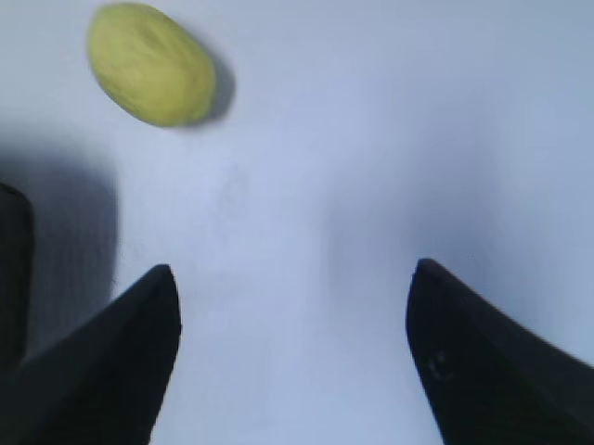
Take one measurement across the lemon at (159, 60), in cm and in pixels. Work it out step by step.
Physical size ~ 5.4 cm
Edges: (121, 107), (185, 30)
Apparent size = sqrt((185 - 121)**2 + (107 - 30)**2) = 100 px
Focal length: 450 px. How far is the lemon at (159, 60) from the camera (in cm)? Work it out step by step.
Distance = focal length * physical size / apparent size = 450 * 5.4 / 100 = 24.3 cm
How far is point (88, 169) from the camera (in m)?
0.30
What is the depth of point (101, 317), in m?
0.09
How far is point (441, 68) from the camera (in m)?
0.29
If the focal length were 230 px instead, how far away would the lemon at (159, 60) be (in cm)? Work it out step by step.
Distance = focal length * physical size / apparent size = 230 * 5.4 / 100 = 12.4 cm
